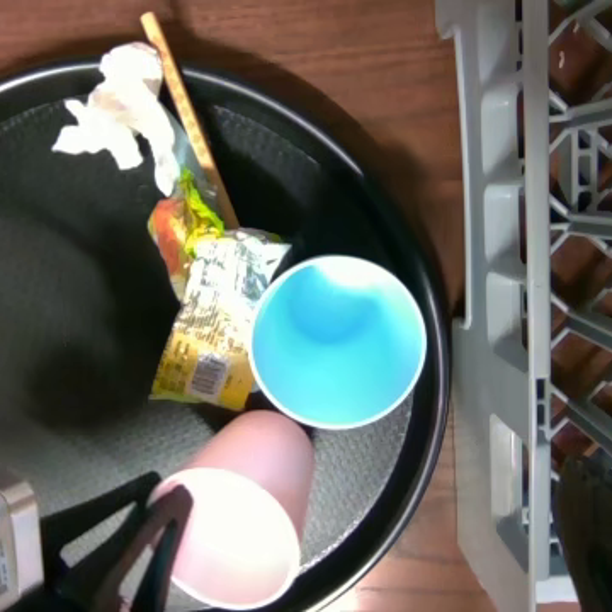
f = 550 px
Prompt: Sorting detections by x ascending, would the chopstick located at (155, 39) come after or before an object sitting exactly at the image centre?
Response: before

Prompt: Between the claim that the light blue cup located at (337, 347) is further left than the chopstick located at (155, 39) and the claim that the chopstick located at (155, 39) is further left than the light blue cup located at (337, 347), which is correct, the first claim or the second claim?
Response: the second claim

